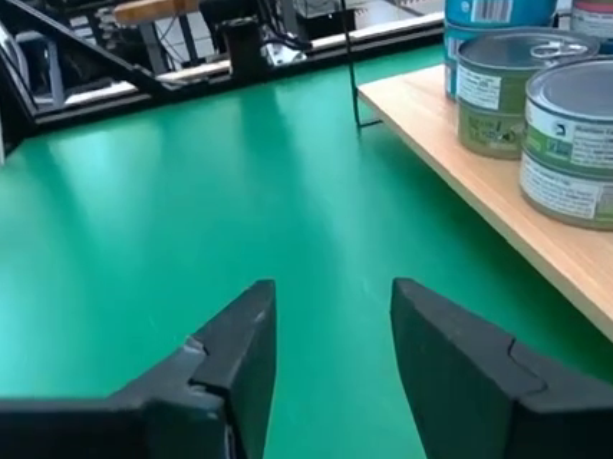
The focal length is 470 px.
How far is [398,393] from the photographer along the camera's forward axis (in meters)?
0.243

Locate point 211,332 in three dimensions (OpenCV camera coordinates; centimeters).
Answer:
(-1.6, 1.7, 7.8)

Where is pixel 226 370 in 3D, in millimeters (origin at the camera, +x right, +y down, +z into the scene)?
(-11, 20, 65)

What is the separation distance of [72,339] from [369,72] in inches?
21.41

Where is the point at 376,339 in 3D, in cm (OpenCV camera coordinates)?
(4.0, 6.3, 27.2)

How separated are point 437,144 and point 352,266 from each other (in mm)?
120

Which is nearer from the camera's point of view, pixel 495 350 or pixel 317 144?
pixel 495 350

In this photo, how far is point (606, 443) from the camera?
0.144 ft

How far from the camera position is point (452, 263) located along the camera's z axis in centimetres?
31.2

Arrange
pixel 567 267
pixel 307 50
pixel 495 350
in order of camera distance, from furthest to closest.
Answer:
1. pixel 307 50
2. pixel 567 267
3. pixel 495 350

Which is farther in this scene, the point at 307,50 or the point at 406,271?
the point at 307,50

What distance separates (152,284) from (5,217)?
0.255 metres

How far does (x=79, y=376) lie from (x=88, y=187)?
0.283 m

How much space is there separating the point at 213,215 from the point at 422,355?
0.341m

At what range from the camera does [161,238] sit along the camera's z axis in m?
0.392

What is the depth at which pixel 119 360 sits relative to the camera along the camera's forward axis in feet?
0.946

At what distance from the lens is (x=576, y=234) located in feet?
0.830

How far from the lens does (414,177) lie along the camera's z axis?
1.344 ft

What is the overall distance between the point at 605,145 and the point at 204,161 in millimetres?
380

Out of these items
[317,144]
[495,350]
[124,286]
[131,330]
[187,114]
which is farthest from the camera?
[187,114]

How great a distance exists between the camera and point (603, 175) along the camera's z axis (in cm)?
23.6

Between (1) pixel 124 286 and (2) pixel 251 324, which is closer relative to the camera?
(2) pixel 251 324

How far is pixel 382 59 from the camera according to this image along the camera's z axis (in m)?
0.728
